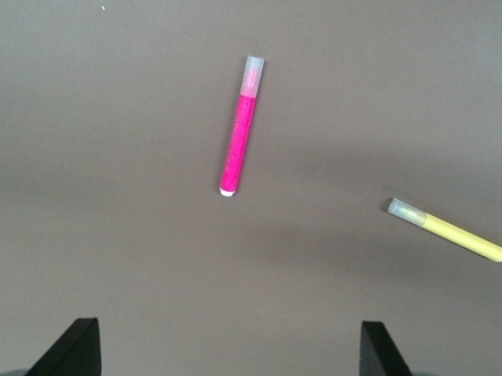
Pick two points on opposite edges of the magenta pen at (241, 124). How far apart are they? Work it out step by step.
True size: about 13.1 cm
Endpoints: (226, 196), (256, 57)
Apparent size = sqrt((256 - 226)^2 + (196 - 57)^2) = 142 px
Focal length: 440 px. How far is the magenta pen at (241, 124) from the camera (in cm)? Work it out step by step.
Depth = focal length * true size / apparent size = 440 * 13.1 / 142 = 40.6 cm
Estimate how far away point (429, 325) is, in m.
0.470
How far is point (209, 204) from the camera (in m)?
0.437
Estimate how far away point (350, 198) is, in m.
0.437
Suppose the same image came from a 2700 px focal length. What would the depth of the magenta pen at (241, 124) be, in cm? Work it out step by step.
Depth = focal length * true size / apparent size = 2700 * 13.1 / 142 = 249.1 cm
